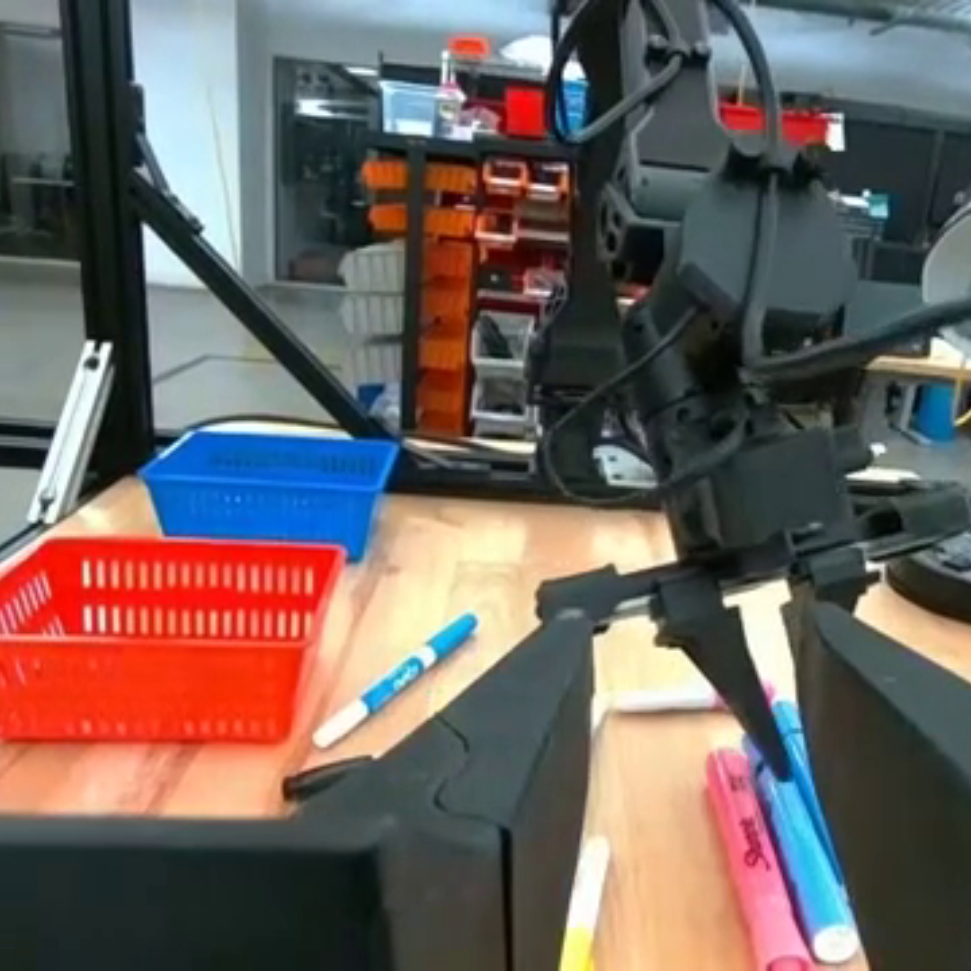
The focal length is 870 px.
Tell me how to nudge the arm so it's aiming right at the pink highlighter at (756, 877). Give it in centimetres.
right by 5; down by 19
left or right of the jaws: the blue-and-white marker at (457, 632)
left
Tell me how much farther the gripper must advance to line up with the pink highlighter at (756, 877). Give it in centimetres. Number only.
16
tcp to the blue-and-white marker at (457, 632) along the approach axis, how far
Give it in centimetres. Number only.
33
